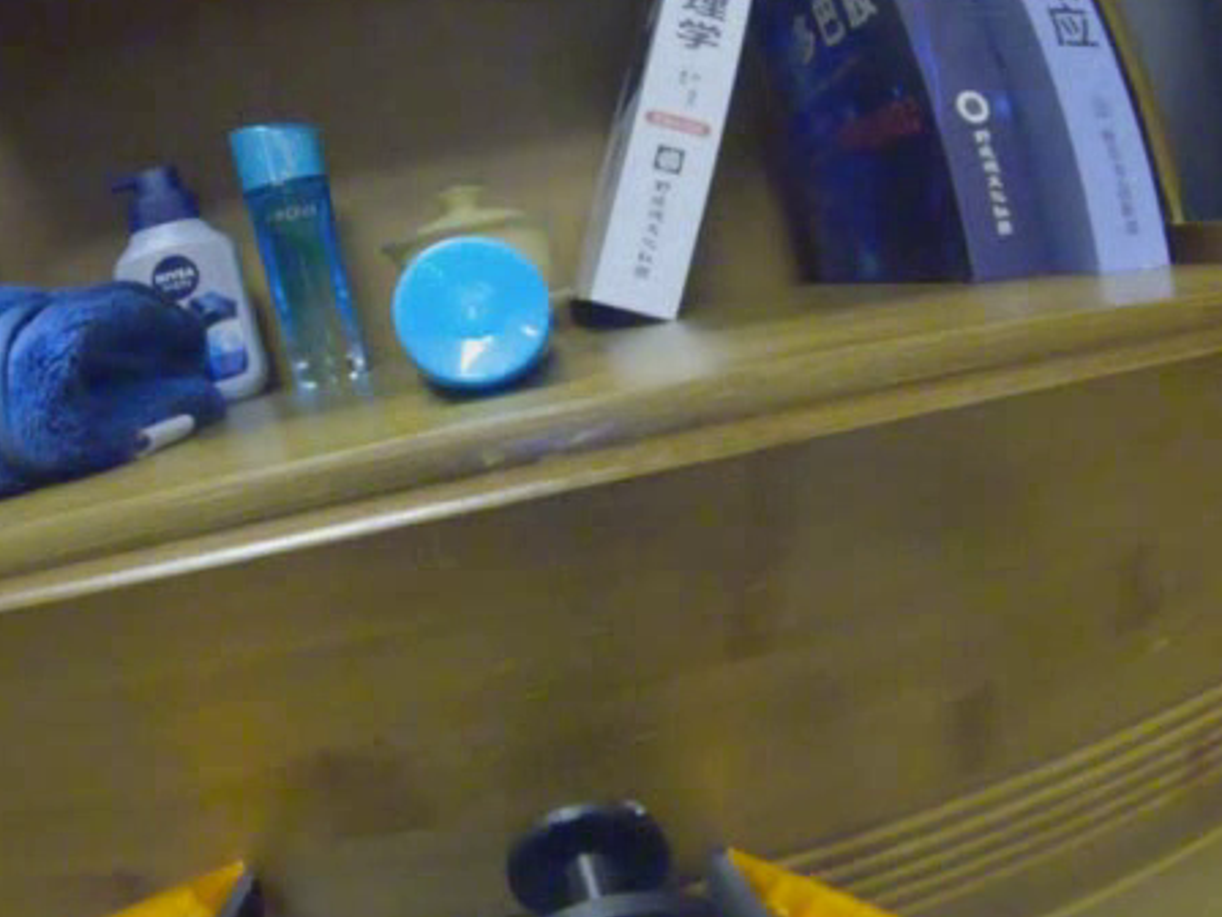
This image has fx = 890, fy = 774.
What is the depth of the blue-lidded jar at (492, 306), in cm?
17.6
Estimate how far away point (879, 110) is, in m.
0.282
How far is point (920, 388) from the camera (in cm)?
13.7
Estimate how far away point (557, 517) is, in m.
0.135
